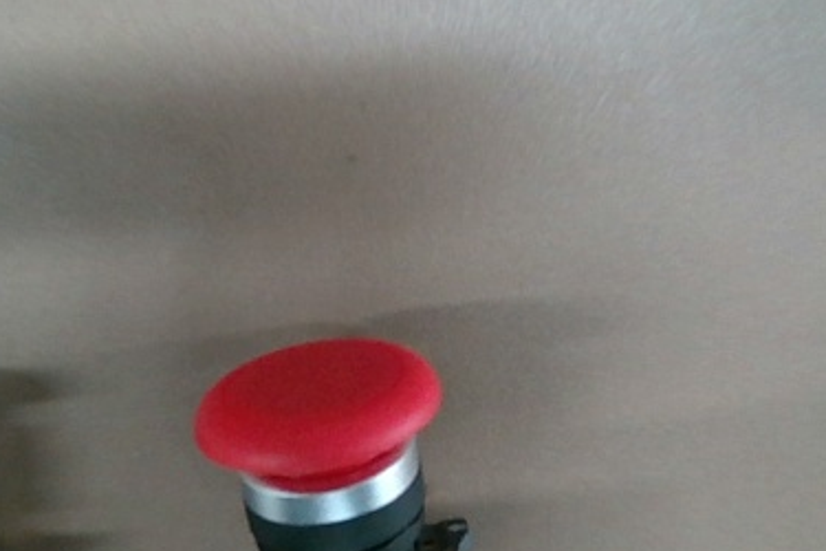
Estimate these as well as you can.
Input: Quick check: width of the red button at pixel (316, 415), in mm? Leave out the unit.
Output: 39
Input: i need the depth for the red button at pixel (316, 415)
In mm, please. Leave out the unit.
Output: 134
